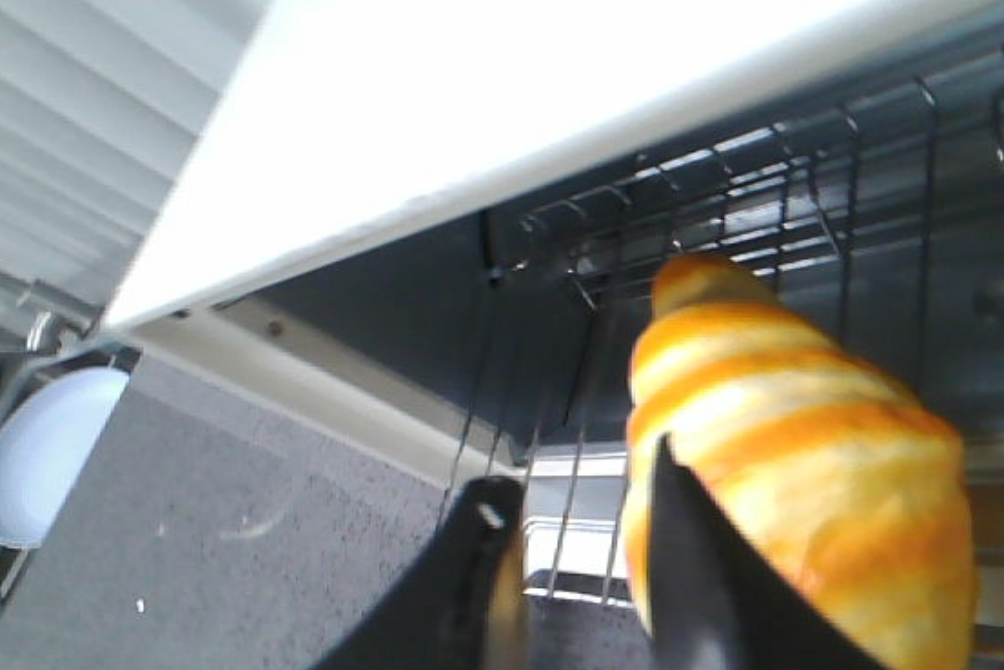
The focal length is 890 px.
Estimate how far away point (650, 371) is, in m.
0.224
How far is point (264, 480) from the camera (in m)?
0.610
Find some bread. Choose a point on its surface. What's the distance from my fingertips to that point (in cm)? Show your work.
Where the fingertips would meet: pixel (585, 540), depth ≈ 11.7 cm
Bread: pixel (819, 456), depth ≈ 17.4 cm
Ahead = object depth − fingertip depth = 17.4 − 11.7 = 5.7 cm
Right of the fingertips ≈ 4.7 cm
Down from the fingertips ≈ -0.1 cm
Total distance = √(ahead² + right² + down²) = √(5.7² + 4.7² + (-0.1)²) = 7.4 cm
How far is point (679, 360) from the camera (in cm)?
21.4
